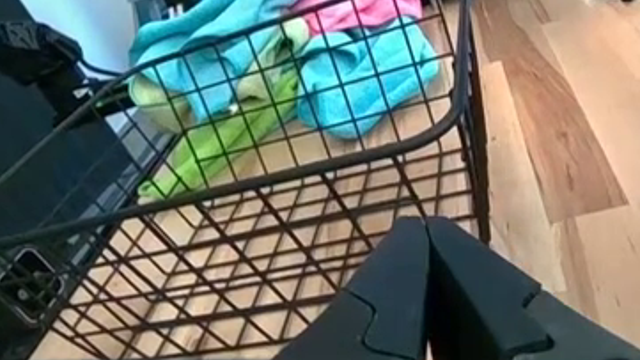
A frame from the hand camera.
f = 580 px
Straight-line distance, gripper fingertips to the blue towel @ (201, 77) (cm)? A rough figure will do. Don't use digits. forty-four centimetres
